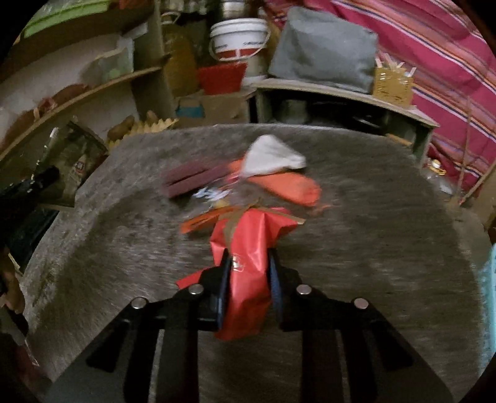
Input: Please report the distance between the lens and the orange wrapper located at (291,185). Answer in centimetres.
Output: About 23.1 centimetres.
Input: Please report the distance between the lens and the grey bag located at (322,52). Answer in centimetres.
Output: About 53.5 centimetres.
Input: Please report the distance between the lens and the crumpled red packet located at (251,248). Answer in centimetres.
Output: About 10.3 centimetres.
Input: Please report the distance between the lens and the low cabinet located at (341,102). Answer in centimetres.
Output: About 68.5 centimetres.
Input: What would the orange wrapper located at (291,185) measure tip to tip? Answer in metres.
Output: Around 0.080 metres, longest side.
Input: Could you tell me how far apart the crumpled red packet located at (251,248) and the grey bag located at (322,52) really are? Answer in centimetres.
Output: ~81.1 centimetres
